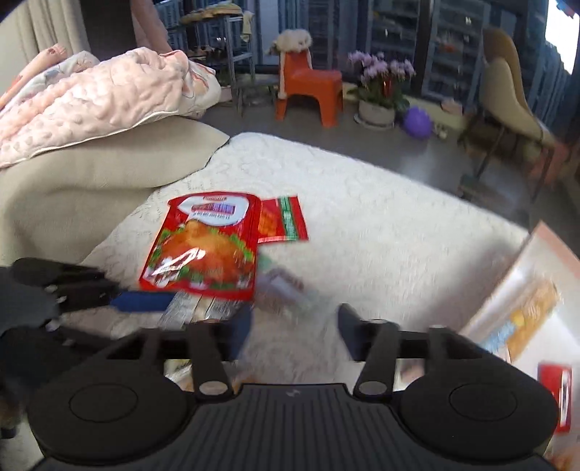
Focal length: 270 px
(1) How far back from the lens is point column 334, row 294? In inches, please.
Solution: 8.4 inches.
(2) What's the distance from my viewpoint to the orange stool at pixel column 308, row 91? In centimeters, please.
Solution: 147.5 centimeters.
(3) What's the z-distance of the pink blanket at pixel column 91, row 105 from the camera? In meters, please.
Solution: 0.185 meters.
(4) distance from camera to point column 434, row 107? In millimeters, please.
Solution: 1507 millimeters.
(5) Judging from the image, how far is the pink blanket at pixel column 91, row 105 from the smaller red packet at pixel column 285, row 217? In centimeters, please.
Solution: 23.5 centimeters.
